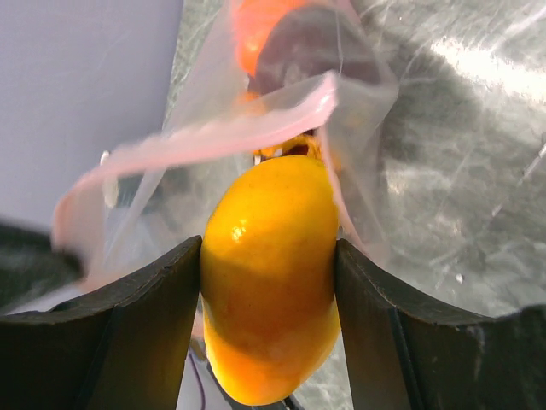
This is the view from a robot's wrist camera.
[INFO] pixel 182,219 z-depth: 575mm
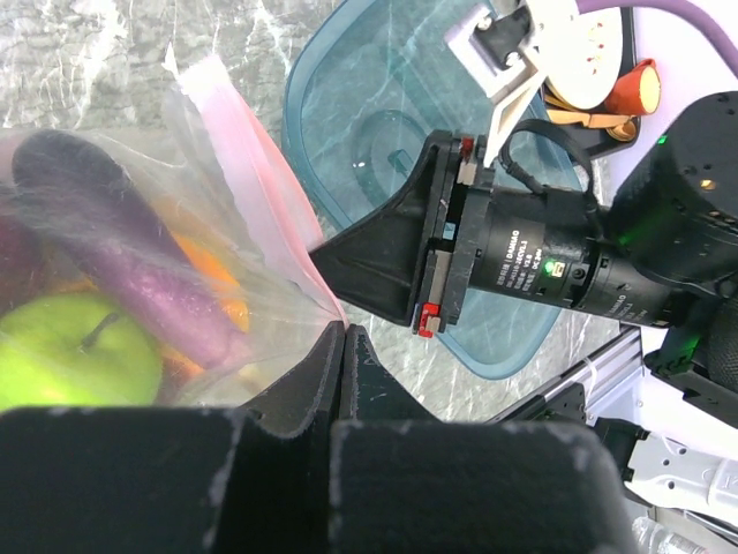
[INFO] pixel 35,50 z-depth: 280mm
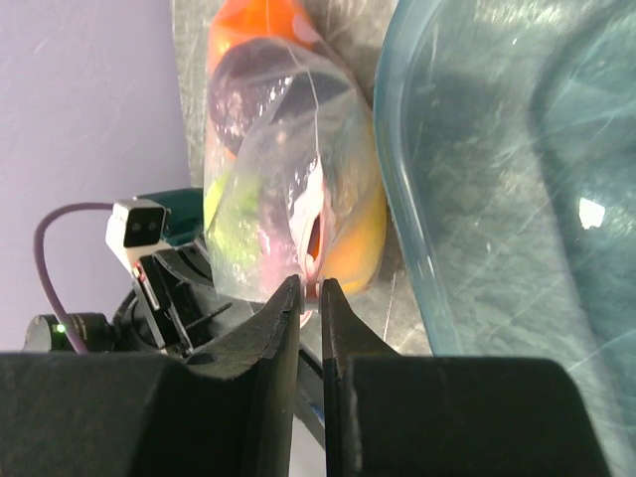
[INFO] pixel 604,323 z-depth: 203mm
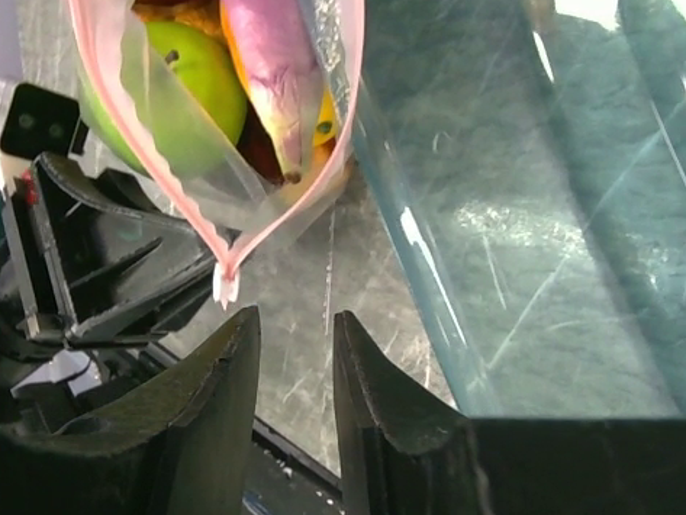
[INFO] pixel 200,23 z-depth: 289mm
